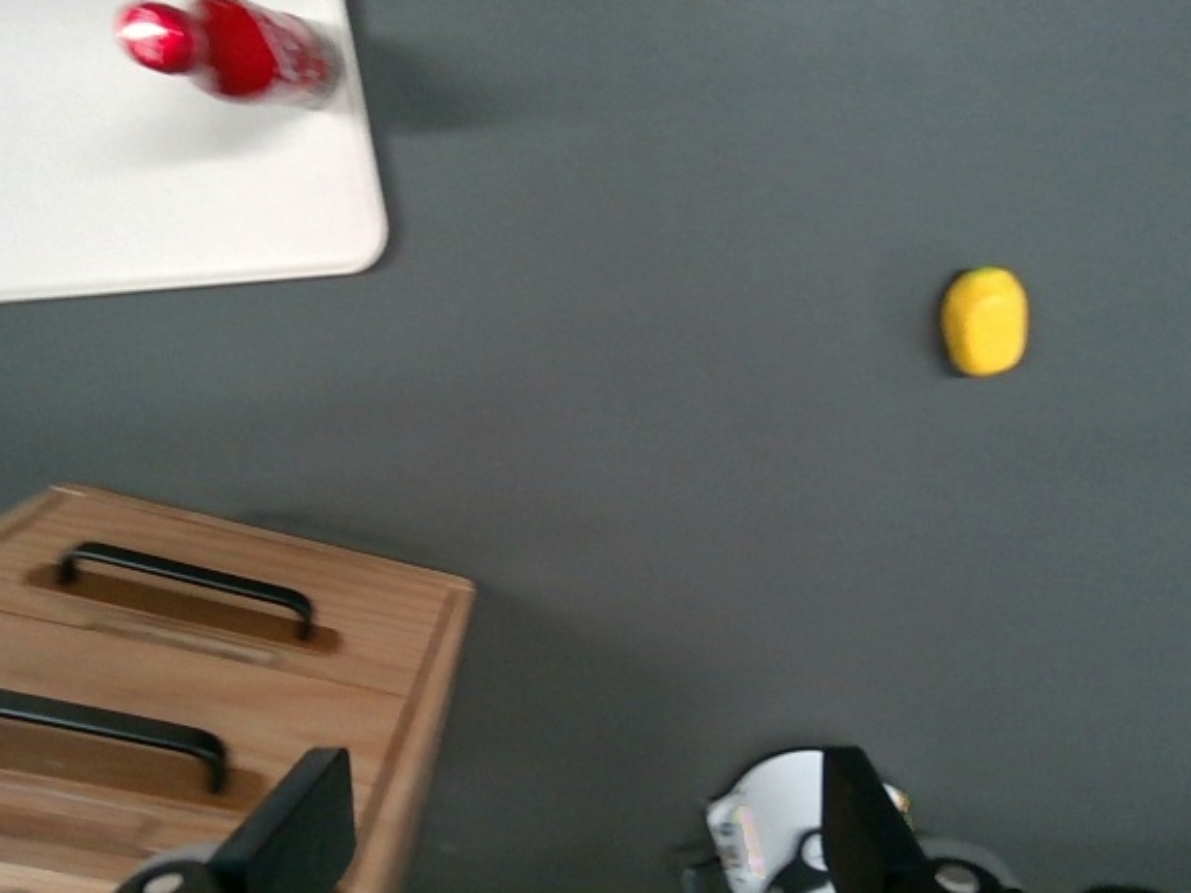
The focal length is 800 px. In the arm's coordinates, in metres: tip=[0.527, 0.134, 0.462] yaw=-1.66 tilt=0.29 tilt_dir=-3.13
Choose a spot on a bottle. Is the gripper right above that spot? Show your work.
Bottle: at (242, 52)
Where the gripper would land: (595, 304)
Offset right in the image ≈ -0.170 m
Offset up in the image ≈ 0.156 m
Image right, in the arm's axes = (cos(yaw), sin(yaw)) = (cos(-1.66), sin(-1.66)) = (-0.089, -0.996)
Image up, in the arm's axes = (-sin(yaw), cos(yaw)) = (0.996, -0.089)
Move = offset right * image right + offset up * image up = -0.170 * (-0.089, -0.996) + 0.156 * (0.996, -0.089) = (0.171, 0.155) m
Target = tip + move = (0.527, 0.134) + (0.171, 0.155) = (0.698, 0.289) m
Length of the move = sqrt(0.171^2 + 0.155^2) = 0.231 m
Lined up (within 0.02 m)? 0.231 >= 0.02, so no
